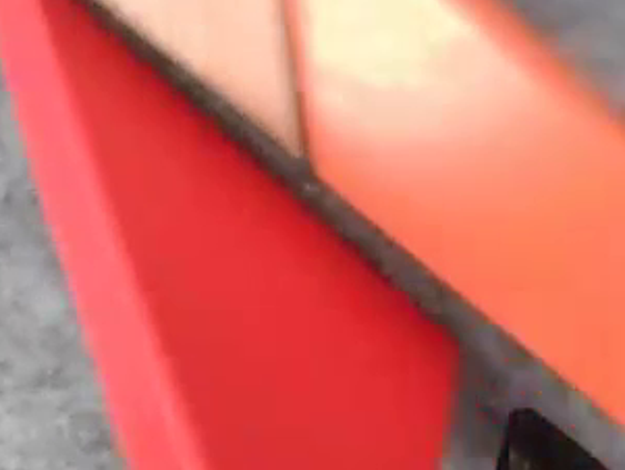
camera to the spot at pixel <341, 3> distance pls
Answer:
The spot at pixel <341, 3> sits about 3.8 inches away.
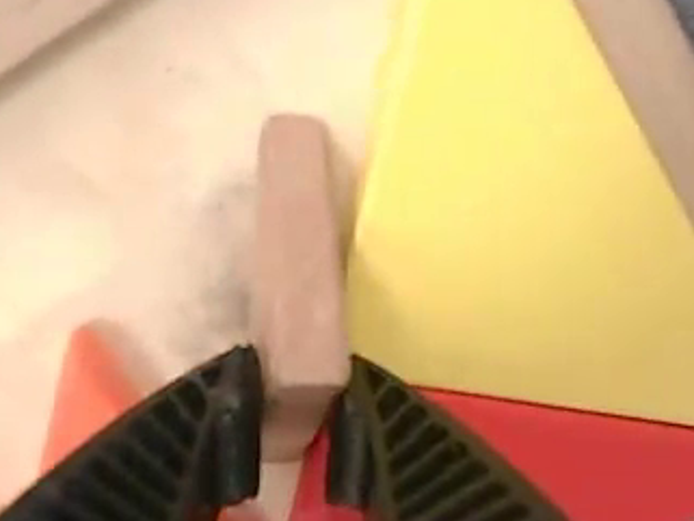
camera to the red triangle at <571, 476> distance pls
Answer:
The red triangle at <571, 476> sits about 5.6 inches away.
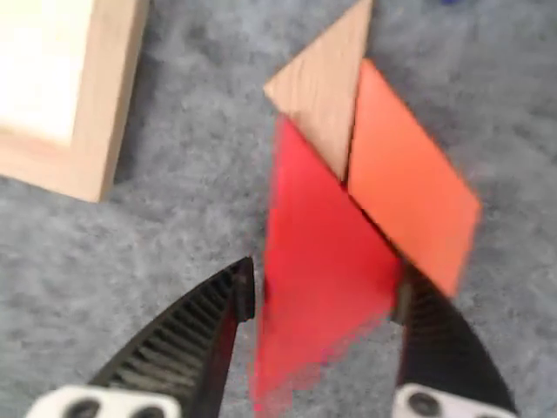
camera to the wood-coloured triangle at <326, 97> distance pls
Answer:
The wood-coloured triangle at <326, 97> sits about 4.0 inches away.
